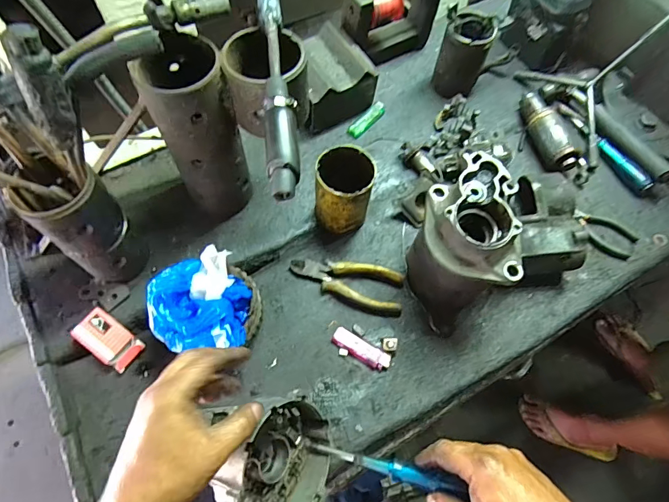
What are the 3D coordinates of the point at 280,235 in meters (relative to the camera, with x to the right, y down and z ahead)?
(-0.078, -0.023, 0.595)

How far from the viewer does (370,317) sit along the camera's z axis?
0.56 m

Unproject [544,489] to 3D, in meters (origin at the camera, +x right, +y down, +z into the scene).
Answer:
(0.171, 0.195, 0.337)

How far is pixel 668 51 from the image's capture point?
23.84 inches

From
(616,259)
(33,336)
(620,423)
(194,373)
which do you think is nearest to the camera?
(194,373)

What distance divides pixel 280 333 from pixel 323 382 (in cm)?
8.4

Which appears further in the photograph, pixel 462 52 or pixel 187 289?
pixel 462 52

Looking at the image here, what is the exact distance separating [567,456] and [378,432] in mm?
1099

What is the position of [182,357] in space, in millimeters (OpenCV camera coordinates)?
(-139, 97, 379)

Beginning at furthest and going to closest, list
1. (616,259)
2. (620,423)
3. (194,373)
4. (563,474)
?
(563,474) > (620,423) > (616,259) > (194,373)

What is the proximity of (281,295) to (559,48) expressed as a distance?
63.5 cm

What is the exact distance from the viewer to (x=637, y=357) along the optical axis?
4.177 feet

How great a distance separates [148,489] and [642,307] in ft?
5.16

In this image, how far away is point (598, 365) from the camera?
4.302 ft

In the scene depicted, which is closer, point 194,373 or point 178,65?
point 194,373

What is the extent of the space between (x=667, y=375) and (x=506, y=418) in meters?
0.59

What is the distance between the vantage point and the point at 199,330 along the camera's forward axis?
45.2 centimetres

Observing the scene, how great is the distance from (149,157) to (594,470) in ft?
4.76

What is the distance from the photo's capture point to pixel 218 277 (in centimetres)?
48.6

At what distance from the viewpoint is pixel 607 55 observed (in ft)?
2.30

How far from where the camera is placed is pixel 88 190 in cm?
42.0

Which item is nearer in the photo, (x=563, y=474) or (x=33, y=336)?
(x=33, y=336)

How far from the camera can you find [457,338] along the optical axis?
21.46 inches
